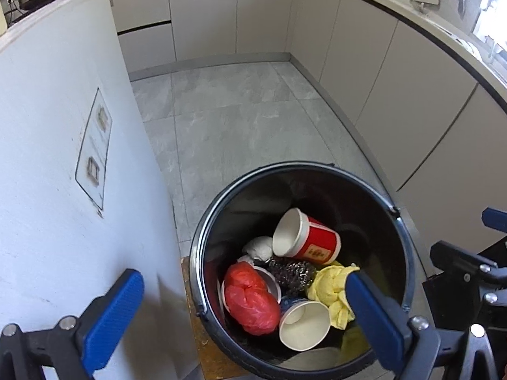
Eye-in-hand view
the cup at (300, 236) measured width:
57 millimeters.
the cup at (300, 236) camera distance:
290 millimeters.
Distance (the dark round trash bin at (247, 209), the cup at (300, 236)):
74 millimeters.
